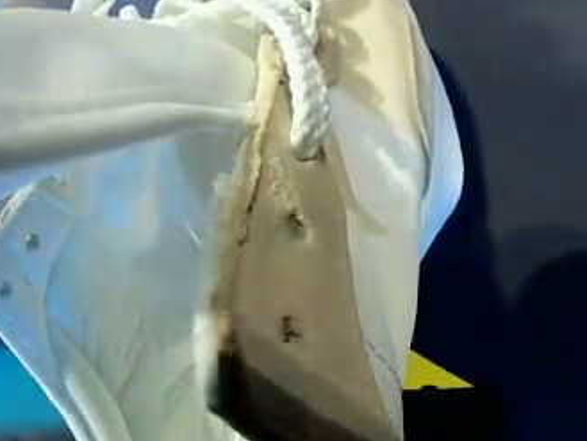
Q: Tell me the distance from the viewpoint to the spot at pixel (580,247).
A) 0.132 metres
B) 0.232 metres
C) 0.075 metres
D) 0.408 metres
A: A
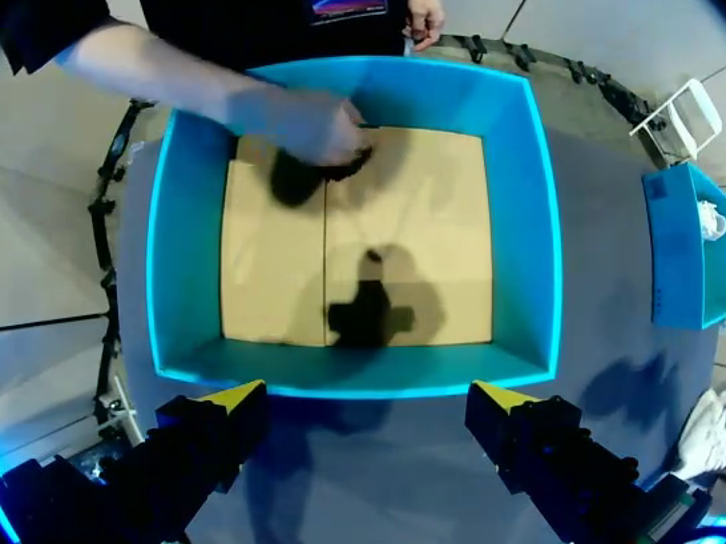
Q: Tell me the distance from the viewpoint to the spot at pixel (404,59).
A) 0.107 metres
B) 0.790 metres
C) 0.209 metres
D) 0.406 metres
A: C
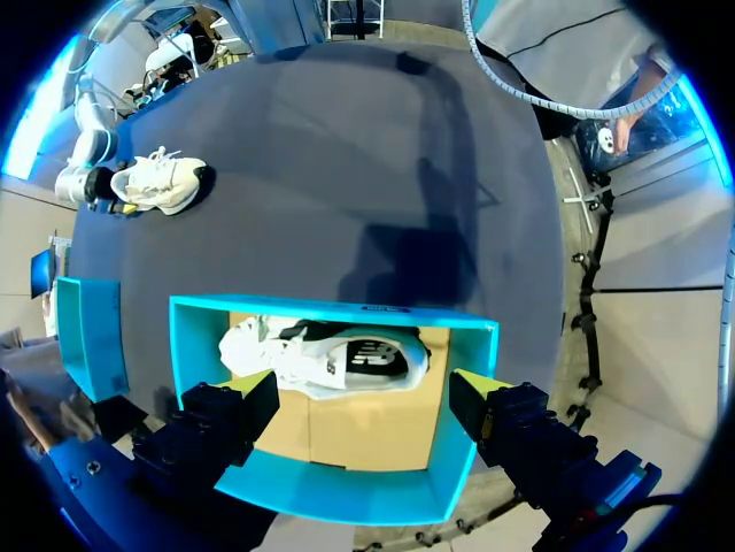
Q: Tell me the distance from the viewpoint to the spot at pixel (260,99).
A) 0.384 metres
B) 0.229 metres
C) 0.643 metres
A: A
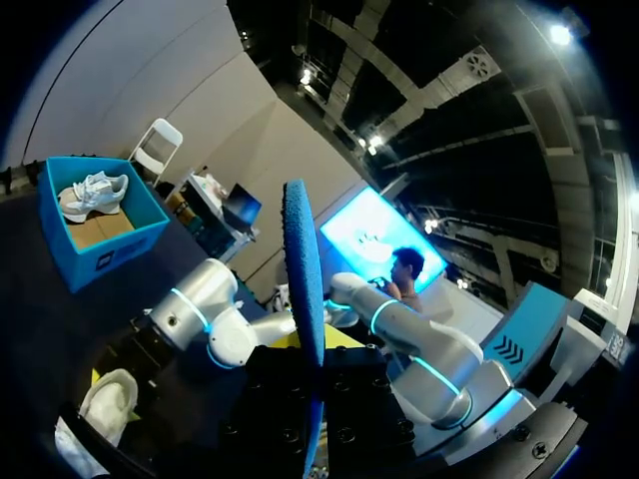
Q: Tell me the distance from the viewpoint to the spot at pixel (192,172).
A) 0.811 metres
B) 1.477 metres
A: B
